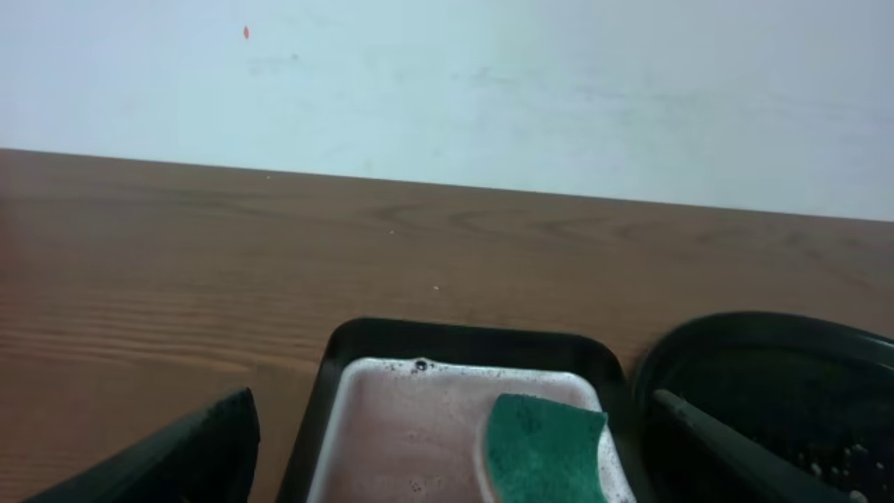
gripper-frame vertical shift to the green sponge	down 0.128 metres
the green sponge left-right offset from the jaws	right 0.050 metres
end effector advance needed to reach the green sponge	0.105 metres
